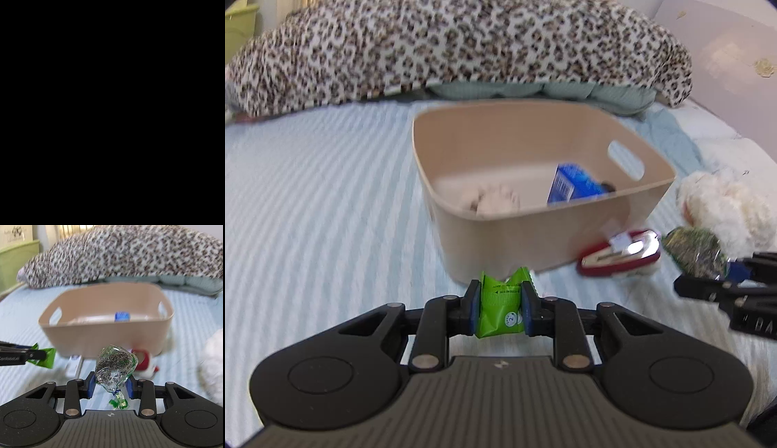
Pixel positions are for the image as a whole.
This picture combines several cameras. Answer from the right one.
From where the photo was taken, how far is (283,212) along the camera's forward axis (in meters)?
0.266

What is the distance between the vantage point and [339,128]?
1.427 ft

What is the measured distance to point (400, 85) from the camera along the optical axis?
1.676 feet

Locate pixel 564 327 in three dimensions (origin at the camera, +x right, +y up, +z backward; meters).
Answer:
(0.021, -0.034, -0.080)

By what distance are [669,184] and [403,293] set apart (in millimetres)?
314

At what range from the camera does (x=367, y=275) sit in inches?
9.40

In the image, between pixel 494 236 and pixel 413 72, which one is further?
pixel 413 72

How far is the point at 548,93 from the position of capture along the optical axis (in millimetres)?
670

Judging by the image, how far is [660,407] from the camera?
3.7 centimetres

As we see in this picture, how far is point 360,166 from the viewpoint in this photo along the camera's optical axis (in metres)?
0.355

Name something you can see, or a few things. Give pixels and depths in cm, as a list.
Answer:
- leopard-print pillow (449, 55): 48.4 cm
- blue box (574, 184): 30.1 cm
- red hair clip case (619, 255): 26.8 cm
- green sachet (499, 311): 13.0 cm
- beige bin (501, 241): 19.9 cm
- herb bag (694, 247): 15.8 cm

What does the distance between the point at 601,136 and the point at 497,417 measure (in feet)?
1.374

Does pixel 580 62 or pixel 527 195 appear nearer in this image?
pixel 527 195

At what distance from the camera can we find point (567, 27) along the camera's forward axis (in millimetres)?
471

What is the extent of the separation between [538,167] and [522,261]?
222 mm

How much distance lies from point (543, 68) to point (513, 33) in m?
0.116

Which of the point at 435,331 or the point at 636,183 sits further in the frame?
the point at 636,183

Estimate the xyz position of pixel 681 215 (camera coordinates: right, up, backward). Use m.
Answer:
(0.327, 0.016, -0.385)
